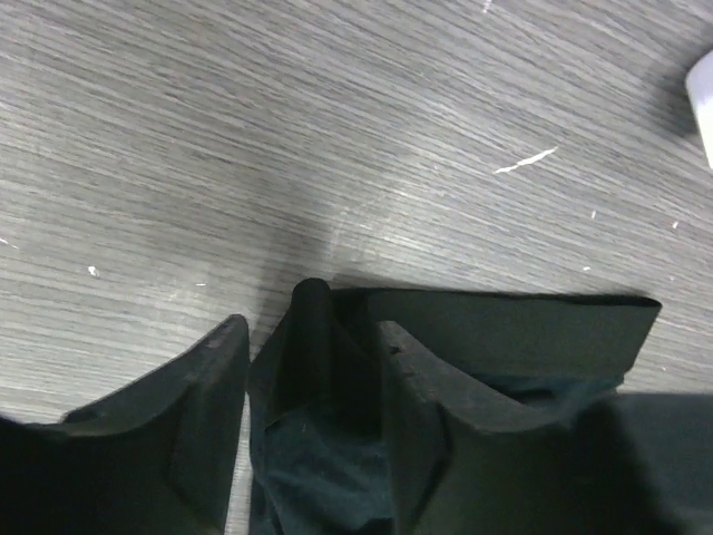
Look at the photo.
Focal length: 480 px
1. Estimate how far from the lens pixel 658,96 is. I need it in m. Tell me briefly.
Seen from the camera, pixel 658,96 lies at a depth of 0.19 m.
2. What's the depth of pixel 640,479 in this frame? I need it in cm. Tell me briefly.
Pixel 640,479 appears at a camera distance of 4 cm.
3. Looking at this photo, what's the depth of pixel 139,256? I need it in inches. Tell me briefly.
Pixel 139,256 appears at a camera distance of 6 in.
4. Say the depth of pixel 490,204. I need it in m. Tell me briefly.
From the lens, pixel 490,204 is about 0.19 m away.
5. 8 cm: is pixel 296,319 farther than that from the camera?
Yep
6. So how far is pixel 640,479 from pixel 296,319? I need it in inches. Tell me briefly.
Between pixel 640,479 and pixel 296,319, the distance is 6 in.
